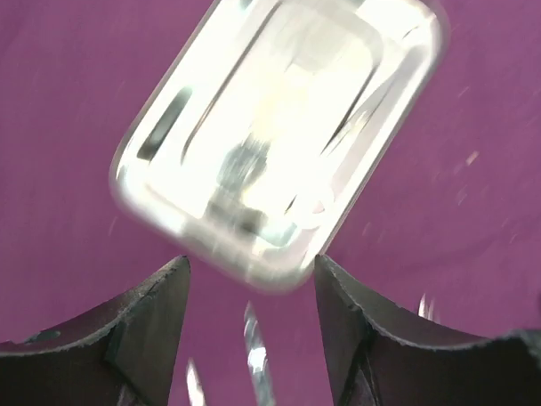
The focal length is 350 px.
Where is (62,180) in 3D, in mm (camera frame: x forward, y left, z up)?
(254, 153, 17)

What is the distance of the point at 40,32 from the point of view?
0.839 feet

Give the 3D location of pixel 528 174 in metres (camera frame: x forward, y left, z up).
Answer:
(0.269, -0.203, 0.022)

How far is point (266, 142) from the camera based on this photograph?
26.1cm

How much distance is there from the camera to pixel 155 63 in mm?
259

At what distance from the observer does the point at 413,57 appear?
0.27 meters

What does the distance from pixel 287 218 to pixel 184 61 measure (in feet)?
0.46

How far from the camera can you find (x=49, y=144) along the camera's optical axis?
0.25 m

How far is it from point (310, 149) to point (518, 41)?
18.8 cm

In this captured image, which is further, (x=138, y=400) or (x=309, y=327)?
(x=309, y=327)

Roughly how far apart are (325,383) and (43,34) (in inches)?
13.19

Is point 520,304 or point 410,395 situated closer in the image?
point 410,395

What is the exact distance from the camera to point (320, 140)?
0.26 metres

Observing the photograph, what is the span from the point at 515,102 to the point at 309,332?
0.792 feet

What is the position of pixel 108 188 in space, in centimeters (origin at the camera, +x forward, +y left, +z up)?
(25.5, 12.0, 1.1)

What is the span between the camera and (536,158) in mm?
270

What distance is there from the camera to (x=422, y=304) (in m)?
0.26

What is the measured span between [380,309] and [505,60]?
280 millimetres

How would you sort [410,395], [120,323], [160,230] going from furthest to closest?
[160,230] → [120,323] → [410,395]

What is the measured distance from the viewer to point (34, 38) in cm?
25.6

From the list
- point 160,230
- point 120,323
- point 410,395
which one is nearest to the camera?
point 410,395

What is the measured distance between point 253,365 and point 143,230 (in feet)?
0.42

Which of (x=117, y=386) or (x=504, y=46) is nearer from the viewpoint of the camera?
(x=117, y=386)
